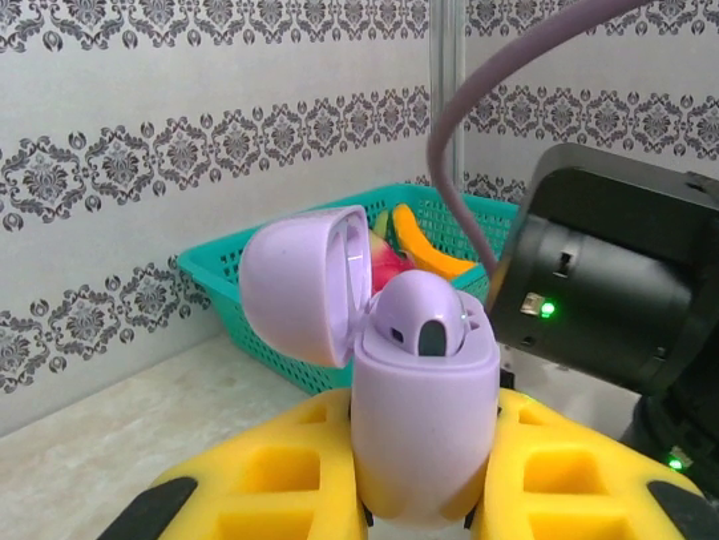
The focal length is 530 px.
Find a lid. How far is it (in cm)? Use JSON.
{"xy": [306, 268], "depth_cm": 6.8}
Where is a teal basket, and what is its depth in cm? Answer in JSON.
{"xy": [214, 258], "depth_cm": 54.0}
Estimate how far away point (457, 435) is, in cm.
6.6
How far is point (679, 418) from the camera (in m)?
0.174
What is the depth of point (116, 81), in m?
0.450
